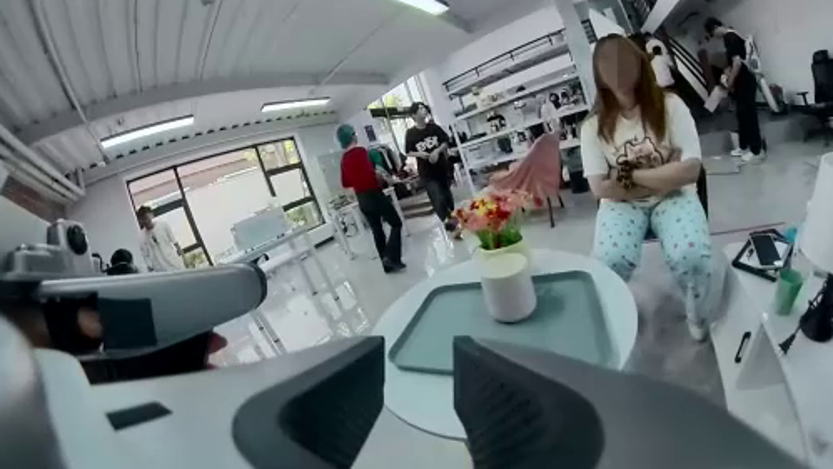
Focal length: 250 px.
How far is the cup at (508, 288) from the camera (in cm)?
39.5
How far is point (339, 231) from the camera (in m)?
3.403
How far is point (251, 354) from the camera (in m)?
1.821
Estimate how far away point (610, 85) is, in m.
0.717
